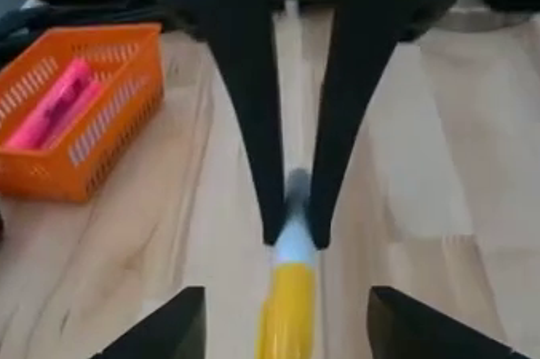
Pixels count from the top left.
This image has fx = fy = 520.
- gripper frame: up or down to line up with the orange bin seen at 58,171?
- For pointing at the orange bin seen at 58,171, the required vertical shift in the gripper frame is down.
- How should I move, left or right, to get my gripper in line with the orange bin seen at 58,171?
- Compared with the jaws, the orange bin seen at 58,171 is off to the left.
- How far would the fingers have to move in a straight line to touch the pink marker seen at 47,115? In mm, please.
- The separation between the fingertips and the pink marker seen at 47,115 measures 330 mm.
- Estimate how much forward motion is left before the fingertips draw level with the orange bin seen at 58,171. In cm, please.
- Measured along the approach axis, the fingertips are short of the orange bin seen at 58,171 by 21.8 cm.
